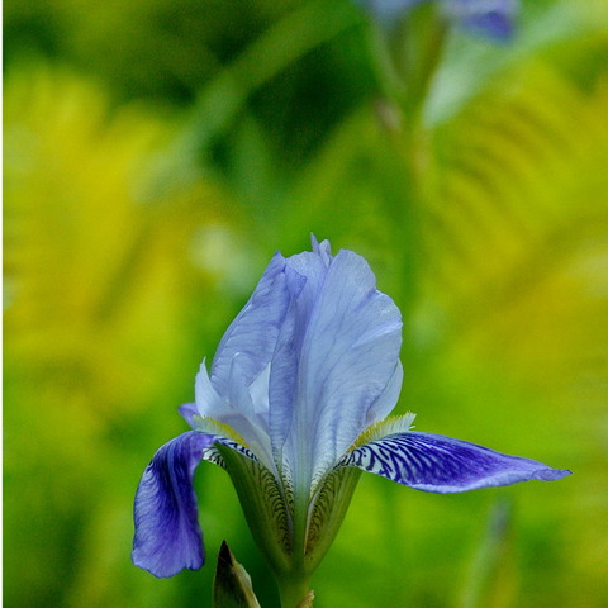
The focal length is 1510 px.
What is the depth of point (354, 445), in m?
0.305
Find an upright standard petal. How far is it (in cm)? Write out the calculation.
Position in the image: (333, 364)
Opposite edges: (305, 495), (356, 255)
Size in the image = sqrt((356 - 305)^2 + (495 - 255)^2) = 245 px
Actual size: about 4.8 cm
Distance = focal length * actual size / size in the image = 1510 * 4.8 / 245 = 29.6 cm
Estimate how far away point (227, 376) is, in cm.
29.5
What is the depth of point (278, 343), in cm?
29.1
